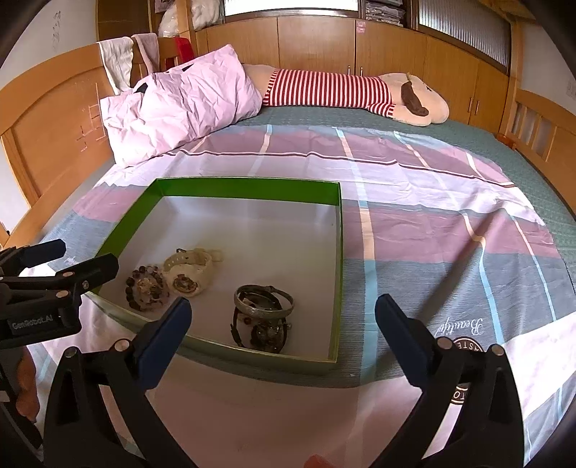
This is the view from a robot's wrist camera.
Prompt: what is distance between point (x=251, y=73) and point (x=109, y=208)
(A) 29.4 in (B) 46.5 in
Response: A

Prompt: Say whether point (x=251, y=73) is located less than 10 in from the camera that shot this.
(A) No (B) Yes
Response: A

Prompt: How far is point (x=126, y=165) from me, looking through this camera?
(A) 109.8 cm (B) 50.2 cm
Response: B

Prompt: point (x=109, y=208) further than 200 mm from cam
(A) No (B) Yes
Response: B

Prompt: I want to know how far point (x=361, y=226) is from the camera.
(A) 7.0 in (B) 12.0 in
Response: B

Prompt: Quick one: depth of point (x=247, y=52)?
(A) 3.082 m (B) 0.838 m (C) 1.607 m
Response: B

